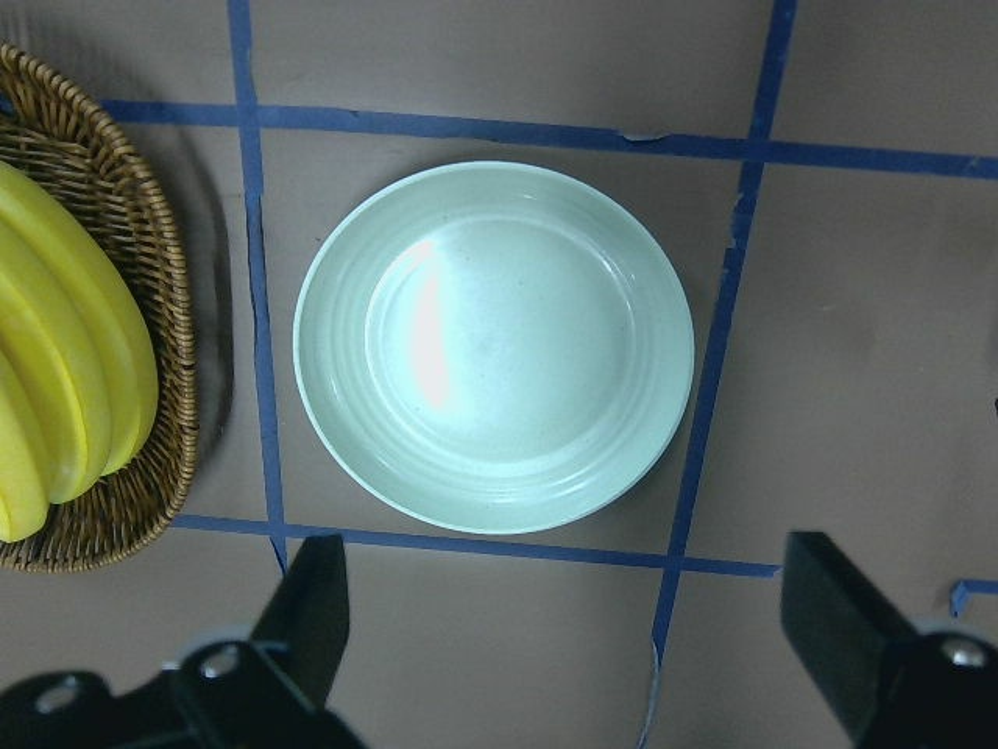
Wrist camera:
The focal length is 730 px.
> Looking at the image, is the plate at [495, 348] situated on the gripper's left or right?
From the hand's current position, the plate at [495, 348] is to the left.
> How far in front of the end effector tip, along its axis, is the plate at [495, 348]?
The remaining forward travel before the fingers are even with the plate at [495, 348] is 22.2 cm.
